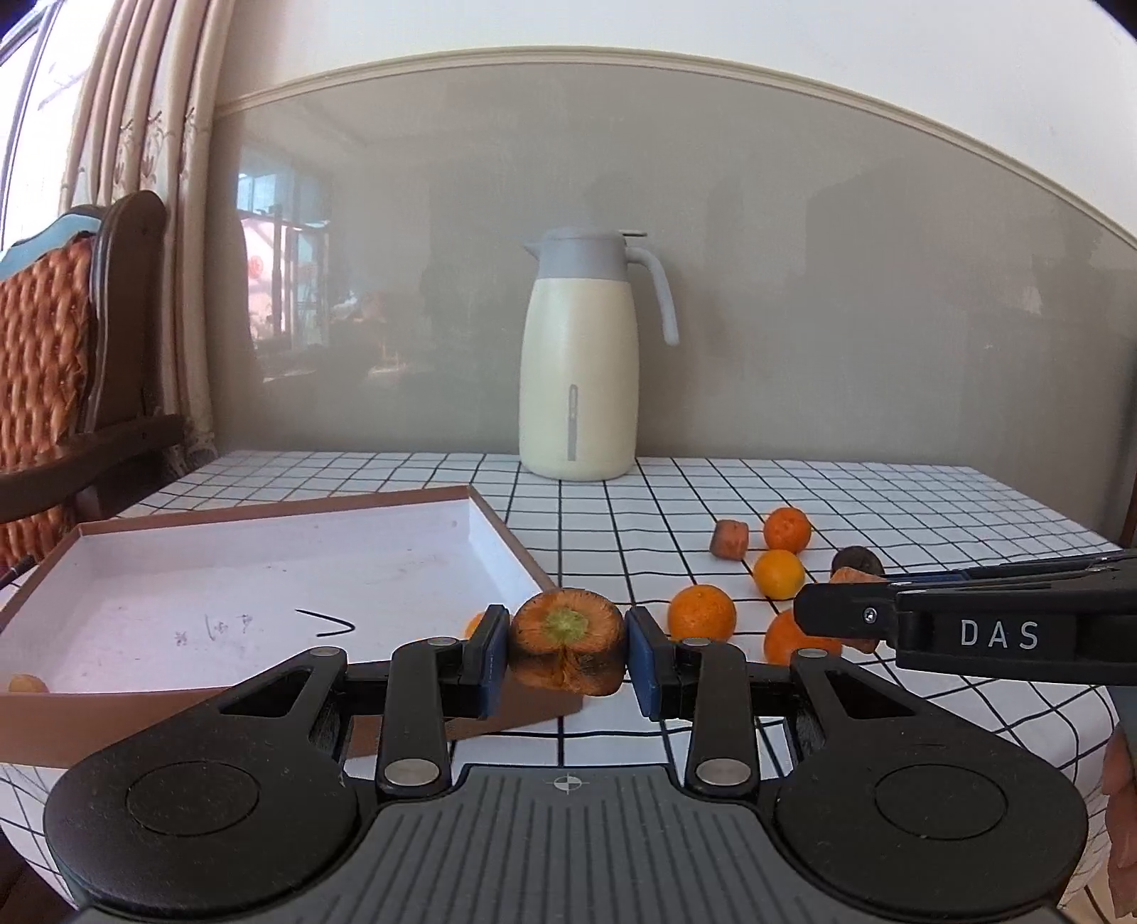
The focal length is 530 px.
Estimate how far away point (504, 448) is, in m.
0.70
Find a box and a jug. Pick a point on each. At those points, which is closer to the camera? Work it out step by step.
Box: at (140, 617), depth ≈ 26.0 cm
Jug: at (578, 415), depth ≈ 54.2 cm
Compare the depths: 26.0 < 54.2
Answer: box
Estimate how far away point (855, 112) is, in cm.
54.9
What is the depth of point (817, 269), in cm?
62.8
